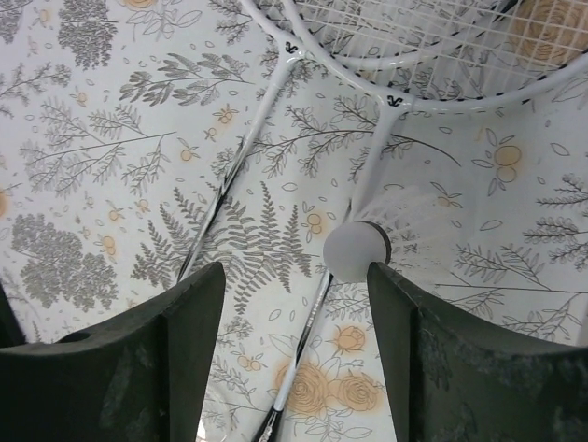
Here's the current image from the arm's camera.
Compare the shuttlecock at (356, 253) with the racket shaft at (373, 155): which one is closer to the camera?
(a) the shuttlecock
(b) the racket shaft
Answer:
(a)
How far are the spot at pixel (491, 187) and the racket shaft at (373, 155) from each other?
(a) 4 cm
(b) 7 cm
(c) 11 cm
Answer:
(b)
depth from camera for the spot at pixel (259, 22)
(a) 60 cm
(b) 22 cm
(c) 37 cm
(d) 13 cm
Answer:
(b)
